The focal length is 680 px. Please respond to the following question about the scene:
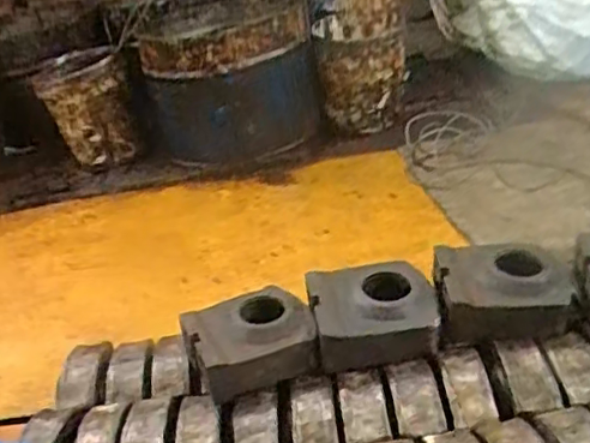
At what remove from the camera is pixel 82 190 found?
249.7cm

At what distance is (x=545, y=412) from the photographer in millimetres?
910

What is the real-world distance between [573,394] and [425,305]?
0.759ft

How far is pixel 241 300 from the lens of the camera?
1.102 m

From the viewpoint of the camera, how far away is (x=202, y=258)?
1717mm

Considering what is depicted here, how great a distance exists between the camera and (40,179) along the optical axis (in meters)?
2.682

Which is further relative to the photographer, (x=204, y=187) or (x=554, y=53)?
(x=554, y=53)

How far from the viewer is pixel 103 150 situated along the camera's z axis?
2414mm

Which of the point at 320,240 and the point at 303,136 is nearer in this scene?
the point at 320,240

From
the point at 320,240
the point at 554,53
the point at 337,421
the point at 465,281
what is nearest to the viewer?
the point at 337,421

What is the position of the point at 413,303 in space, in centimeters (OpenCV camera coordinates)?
(17.7, 12.2, 103.2)

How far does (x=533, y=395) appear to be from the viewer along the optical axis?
0.936 meters

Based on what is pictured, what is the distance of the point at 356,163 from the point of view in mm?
2091

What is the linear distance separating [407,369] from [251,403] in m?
0.235

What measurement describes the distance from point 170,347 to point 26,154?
1.806m

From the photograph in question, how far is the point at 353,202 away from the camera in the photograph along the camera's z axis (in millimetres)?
1919

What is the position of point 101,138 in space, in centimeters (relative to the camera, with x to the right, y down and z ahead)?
(-68.0, -29.1, 238.1)

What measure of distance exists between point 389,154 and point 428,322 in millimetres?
1114

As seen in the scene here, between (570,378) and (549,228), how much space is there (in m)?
0.763

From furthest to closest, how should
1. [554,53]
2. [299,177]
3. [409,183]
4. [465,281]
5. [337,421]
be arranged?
[554,53] → [299,177] → [409,183] → [465,281] → [337,421]

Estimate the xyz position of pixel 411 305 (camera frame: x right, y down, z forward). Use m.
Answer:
(0.175, 0.126, 1.031)

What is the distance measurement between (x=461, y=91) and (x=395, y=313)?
5.893ft

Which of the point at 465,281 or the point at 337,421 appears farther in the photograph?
the point at 465,281
